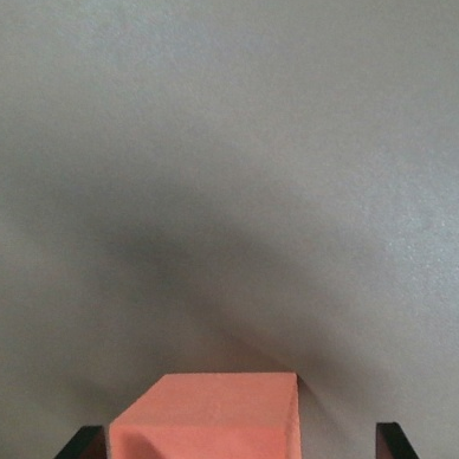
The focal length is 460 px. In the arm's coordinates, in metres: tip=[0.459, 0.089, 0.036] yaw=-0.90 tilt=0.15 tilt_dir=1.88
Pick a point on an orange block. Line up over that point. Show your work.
Orange block: pixel (209, 457)
Spot straight below the gripper: (242, 429)
Gap right in the image ≈ -0.007 m
Gap up in the image ≈ -0.001 m
Image right, in the arm's axes = (cos(yaw), sin(yaw)) = (cos(-0.90), sin(-0.90)) = (0.622, -0.783)
Image up, in the arm's axes = (-sin(yaw), cos(yaw)) = (0.783, 0.622)
Move = gap right * image right + gap up * image up = -0.007 * (0.622, -0.783) + (-0.001) * (0.783, 0.622) = (-0.005, 0.005) m
Goal = tip + move = (0.459, 0.089) + (-0.005, 0.005) = (0.454, 0.094) m
Distance to move = sqrt((-0.005)^2 + 0.005^2) = 0.007 m
Lined up before moving (within 0.02 m)? 0.007 < 0.02, so yes
